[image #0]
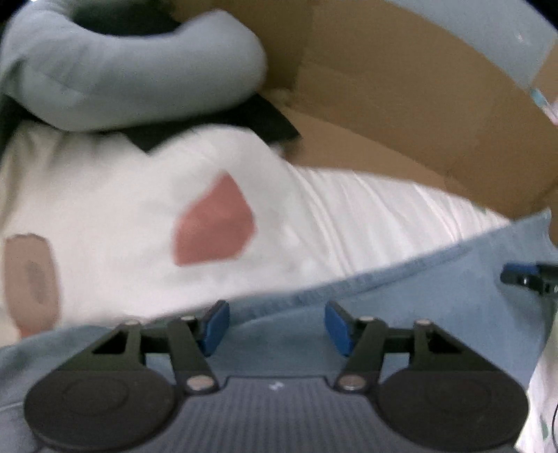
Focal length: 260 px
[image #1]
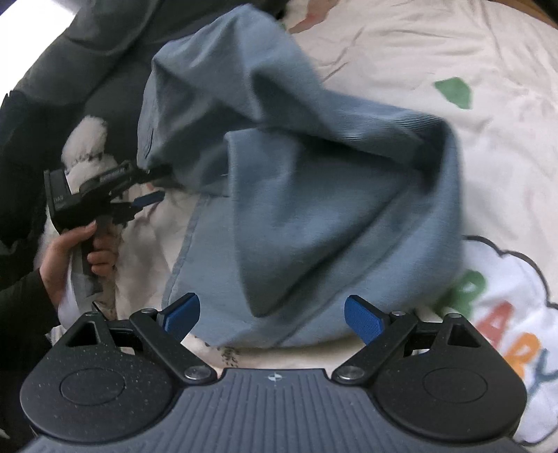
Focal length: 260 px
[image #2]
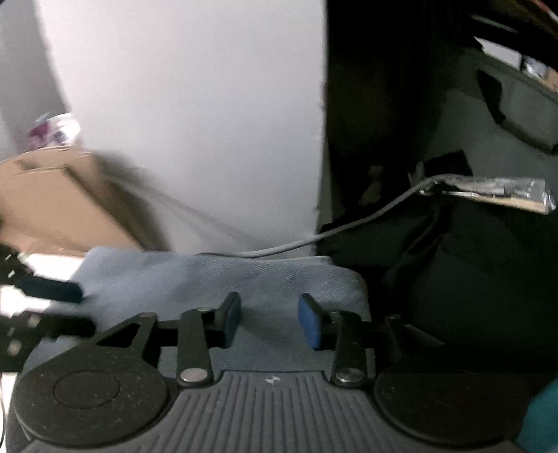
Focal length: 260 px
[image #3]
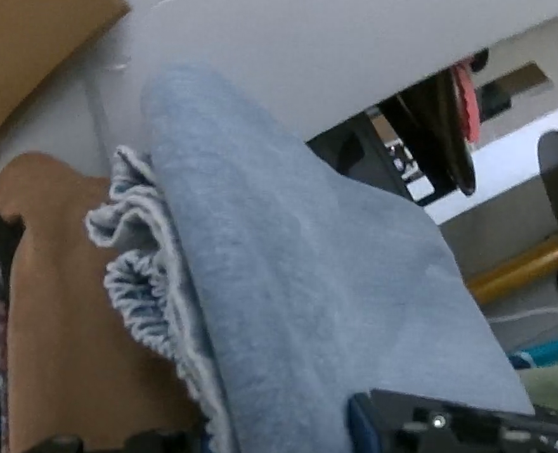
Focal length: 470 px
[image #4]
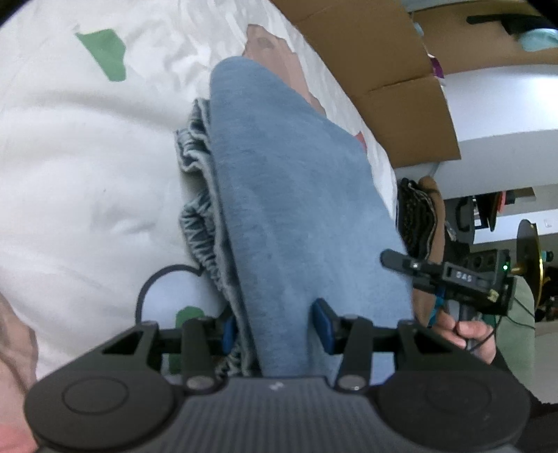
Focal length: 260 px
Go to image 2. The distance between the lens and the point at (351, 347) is 7.0 centimetres.
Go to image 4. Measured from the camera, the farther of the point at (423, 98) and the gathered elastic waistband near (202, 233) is the point at (423, 98).
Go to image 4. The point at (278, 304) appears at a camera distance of 12.3 centimetres.
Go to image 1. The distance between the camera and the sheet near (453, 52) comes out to 19.0 centimetres.
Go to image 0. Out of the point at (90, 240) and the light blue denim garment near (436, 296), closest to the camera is the point at (90, 240).
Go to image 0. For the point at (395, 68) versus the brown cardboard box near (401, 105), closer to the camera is the point at (395, 68).
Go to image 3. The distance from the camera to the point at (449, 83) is 54.5 centimetres.
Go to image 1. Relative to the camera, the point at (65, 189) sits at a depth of 27.2 centimetres.
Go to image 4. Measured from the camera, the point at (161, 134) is 14.5 centimetres away.
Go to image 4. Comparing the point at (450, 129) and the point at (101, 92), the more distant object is the point at (450, 129).
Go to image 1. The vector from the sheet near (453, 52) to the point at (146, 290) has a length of 51.4 centimetres.
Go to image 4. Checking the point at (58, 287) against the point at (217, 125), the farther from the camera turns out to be the point at (217, 125).
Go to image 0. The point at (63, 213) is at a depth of 16.1 centimetres.
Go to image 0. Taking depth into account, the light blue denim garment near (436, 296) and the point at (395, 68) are 30.6 centimetres apart.
